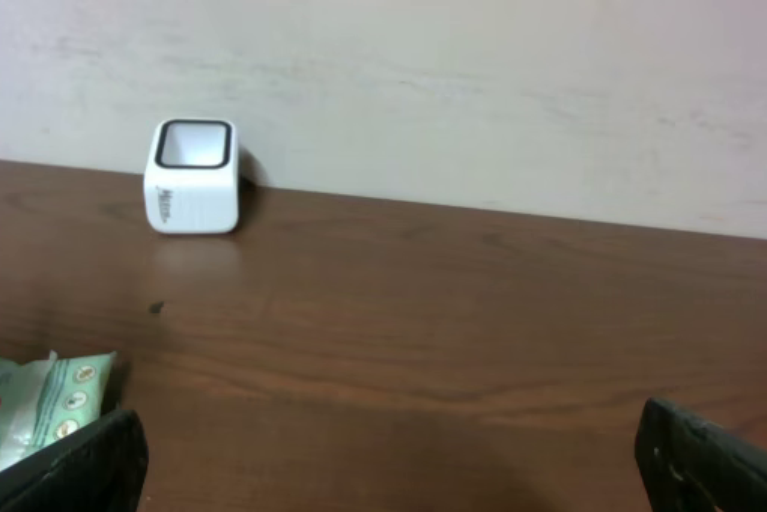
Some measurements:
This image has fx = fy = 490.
Query: Measure the gap from the fingertips to the pale green packet. (in centimetres)
Result: 26.4 cm
